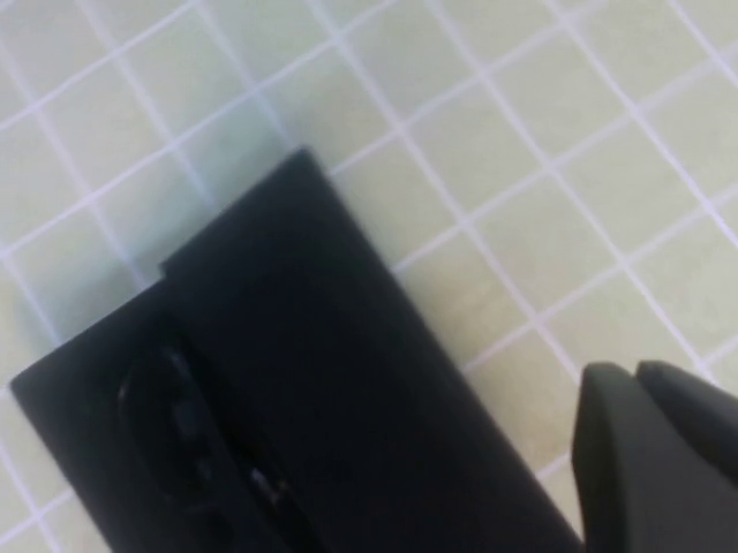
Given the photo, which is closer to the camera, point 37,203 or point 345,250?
point 345,250

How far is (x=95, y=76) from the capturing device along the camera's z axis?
0.292 m

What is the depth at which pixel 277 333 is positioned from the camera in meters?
0.226

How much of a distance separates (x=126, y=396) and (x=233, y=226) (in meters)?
0.068

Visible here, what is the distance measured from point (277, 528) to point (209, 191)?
0.134 metres

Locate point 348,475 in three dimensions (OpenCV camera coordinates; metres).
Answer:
(-0.003, 0.060, 0.218)

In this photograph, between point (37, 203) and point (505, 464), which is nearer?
point (505, 464)

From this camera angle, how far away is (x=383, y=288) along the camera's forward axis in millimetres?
217

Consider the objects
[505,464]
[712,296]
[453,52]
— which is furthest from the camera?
[453,52]

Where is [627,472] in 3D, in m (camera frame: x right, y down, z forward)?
(0.033, 0.023, 0.086)

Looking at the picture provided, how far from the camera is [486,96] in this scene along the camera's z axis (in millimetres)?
280

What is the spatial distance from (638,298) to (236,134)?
0.558 ft

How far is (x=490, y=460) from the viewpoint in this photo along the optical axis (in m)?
0.206

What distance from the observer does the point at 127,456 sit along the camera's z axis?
0.231m

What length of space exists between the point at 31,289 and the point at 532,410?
20.2 cm

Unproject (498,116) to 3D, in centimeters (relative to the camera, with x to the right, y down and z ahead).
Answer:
(5.6, -6.7, 27.8)

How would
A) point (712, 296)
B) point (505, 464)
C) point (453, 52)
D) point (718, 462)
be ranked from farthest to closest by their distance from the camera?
1. point (453, 52)
2. point (712, 296)
3. point (505, 464)
4. point (718, 462)

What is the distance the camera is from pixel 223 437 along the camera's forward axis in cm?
22.8

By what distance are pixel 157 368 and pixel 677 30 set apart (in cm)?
23.9

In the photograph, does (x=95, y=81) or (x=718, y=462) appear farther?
(x=95, y=81)

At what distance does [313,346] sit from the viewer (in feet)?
0.730

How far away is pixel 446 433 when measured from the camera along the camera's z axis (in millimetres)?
210

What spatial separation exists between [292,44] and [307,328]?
132 mm
